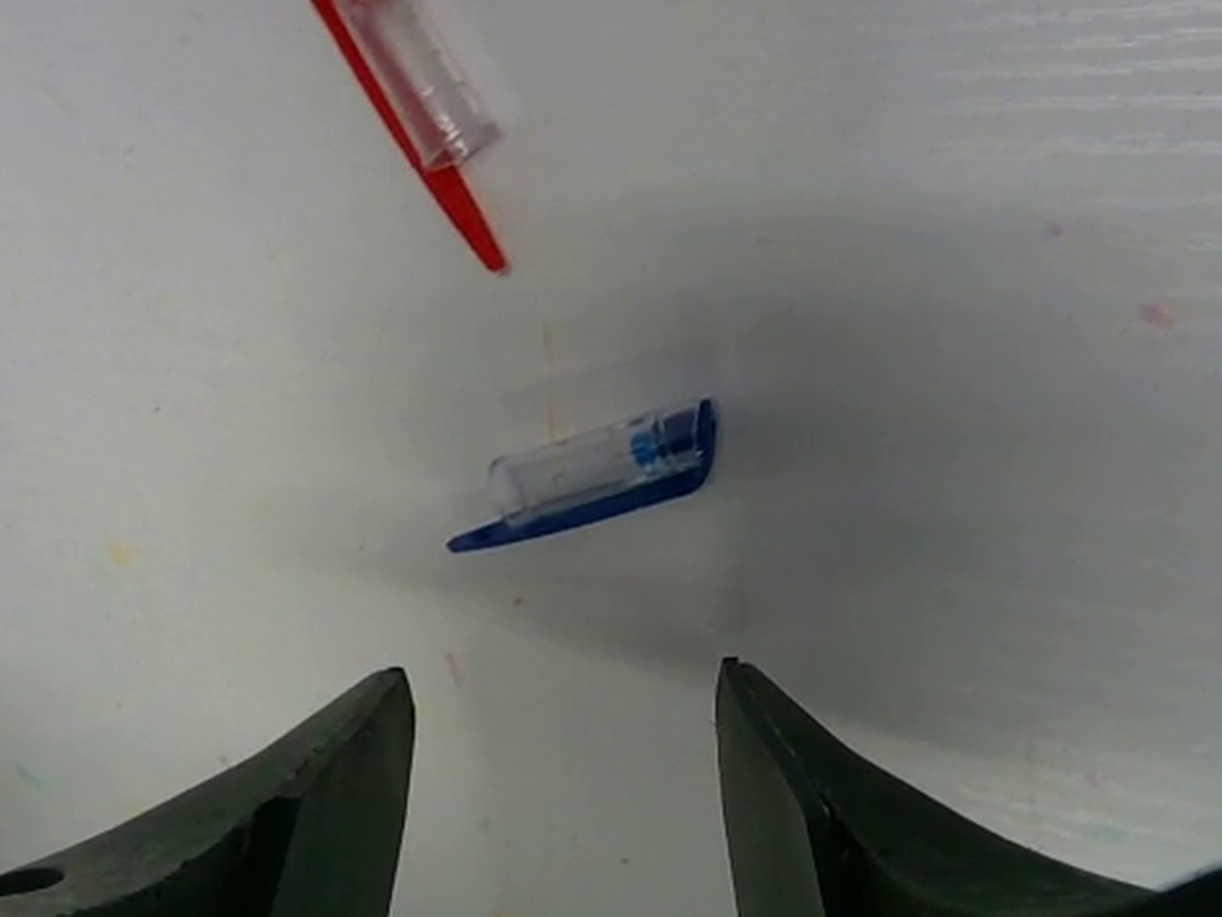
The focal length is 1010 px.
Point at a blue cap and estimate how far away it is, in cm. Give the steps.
Pixel: (599, 472)
Opposite edges: (570, 438), (595, 523)
Apparent size = √((595 - 570)² + (523 - 438)²) = 89 px
Physical size ≈ 1.4 cm
Depth = focal length · physical size / apparent size = 1010 · 1.4 / 89 = 15.9 cm
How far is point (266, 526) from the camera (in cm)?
18.2
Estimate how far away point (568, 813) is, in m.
0.185
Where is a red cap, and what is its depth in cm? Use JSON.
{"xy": [403, 59], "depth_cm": 13.6}
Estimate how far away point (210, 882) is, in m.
0.077
